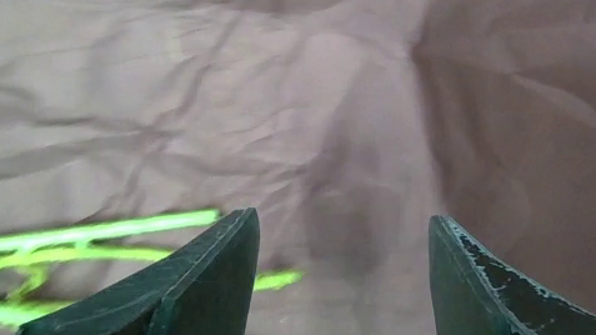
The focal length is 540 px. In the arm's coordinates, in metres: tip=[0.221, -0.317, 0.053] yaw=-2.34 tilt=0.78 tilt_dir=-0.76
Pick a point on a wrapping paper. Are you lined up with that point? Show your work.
Wrapping paper: at (536, 34)
Going straight down, the gripper lands at: (349, 199)
Gap right in the picture ≈ 0.065 m
Gap up in the picture ≈ 0.058 m
Picture right, in the arm's axes = (cos(yaw), sin(yaw)) = (cos(-2.34), sin(-2.34)) = (-0.696, -0.718)
Picture up, in the arm's axes = (-sin(yaw), cos(yaw)) = (0.718, -0.696)
Move = gap right × picture right + gap up × picture up = 0.065 × (-0.696, -0.718) + 0.058 × (0.718, -0.696) = (-0.004, -0.087) m
New position = tip + move = (0.221, -0.317) + (-0.004, -0.087) = (0.217, -0.404) m
Length of the move = √((-0.004)² + (-0.087)²) = 0.087 m
Lined up (within 0.02 m)? 0.087 ≥ 0.02, so no
